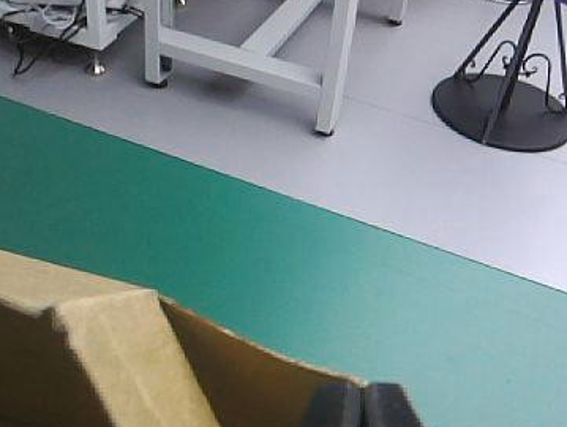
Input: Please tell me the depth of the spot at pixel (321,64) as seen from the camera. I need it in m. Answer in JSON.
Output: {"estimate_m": 2.71}
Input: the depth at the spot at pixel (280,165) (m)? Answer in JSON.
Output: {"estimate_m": 2.27}
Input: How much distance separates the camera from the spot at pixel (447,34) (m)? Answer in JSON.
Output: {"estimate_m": 3.09}
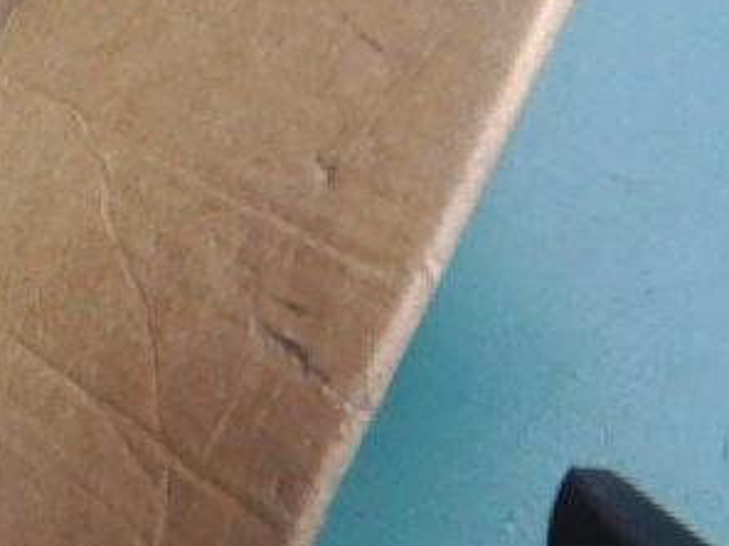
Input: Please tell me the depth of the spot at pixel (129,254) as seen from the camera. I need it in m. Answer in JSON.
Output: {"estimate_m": 0.19}
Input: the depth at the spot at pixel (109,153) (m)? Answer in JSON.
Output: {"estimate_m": 0.20}
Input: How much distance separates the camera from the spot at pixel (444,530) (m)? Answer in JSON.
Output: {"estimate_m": 0.27}
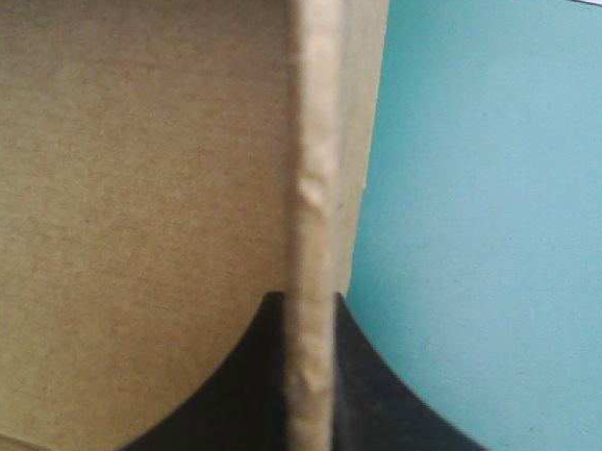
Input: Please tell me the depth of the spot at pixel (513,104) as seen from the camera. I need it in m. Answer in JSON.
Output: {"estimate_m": 0.36}
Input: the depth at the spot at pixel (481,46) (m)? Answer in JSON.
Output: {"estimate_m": 0.38}
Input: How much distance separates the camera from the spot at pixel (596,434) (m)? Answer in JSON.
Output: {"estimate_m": 0.29}
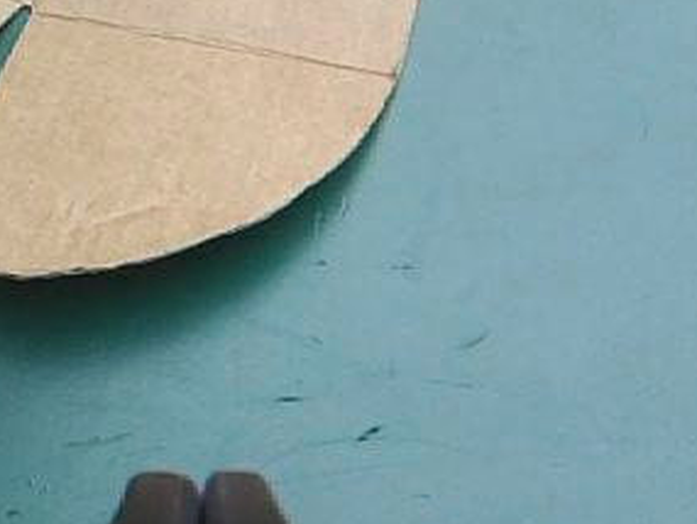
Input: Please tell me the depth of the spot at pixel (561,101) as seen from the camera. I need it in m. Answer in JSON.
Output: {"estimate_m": 0.30}
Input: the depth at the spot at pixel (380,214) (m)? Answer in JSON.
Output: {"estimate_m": 0.28}
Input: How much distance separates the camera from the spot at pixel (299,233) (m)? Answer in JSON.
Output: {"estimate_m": 0.28}
